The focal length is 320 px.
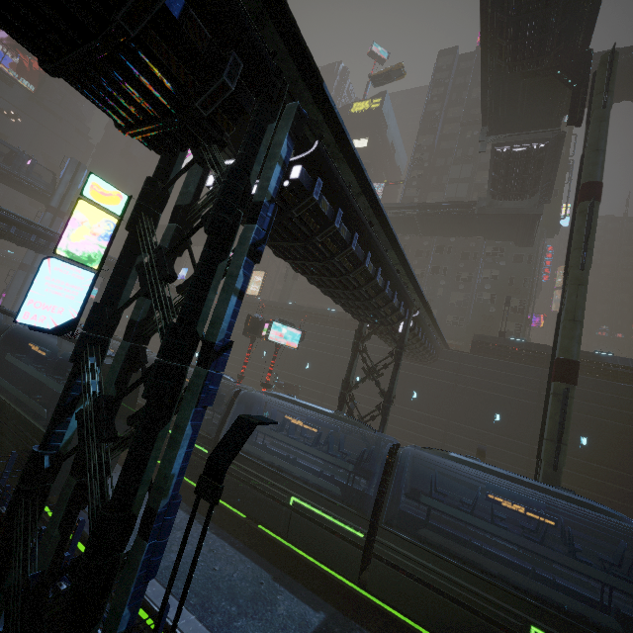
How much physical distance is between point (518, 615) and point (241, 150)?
14.1 metres

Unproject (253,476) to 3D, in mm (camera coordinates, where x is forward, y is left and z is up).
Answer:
(14180, 2814, -7156)

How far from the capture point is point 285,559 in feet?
43.2

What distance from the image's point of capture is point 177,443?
5637mm

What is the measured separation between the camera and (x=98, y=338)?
6547 mm

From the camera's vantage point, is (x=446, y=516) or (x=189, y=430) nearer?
(x=189, y=430)

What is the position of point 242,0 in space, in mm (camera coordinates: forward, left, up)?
(5301, 1234, 5292)

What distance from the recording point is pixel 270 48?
19.6 feet

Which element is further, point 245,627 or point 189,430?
point 245,627

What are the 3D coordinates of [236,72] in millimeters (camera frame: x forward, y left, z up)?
(5320, 1338, 4098)

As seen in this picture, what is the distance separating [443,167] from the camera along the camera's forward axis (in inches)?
1845

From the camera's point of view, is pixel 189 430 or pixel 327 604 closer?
pixel 189 430

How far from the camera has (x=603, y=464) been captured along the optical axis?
22078 mm

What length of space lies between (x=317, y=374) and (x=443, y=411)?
1287cm

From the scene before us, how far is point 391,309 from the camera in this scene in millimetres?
15586

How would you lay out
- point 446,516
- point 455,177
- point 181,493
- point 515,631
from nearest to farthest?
point 515,631 < point 181,493 < point 446,516 < point 455,177

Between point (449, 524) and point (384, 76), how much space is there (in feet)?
154

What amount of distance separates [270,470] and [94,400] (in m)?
9.80

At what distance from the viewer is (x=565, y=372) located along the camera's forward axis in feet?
45.5

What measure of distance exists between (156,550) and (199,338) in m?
3.72

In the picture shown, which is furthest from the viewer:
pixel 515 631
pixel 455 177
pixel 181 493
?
pixel 455 177

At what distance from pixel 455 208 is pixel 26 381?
36790mm

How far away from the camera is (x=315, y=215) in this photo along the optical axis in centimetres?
861
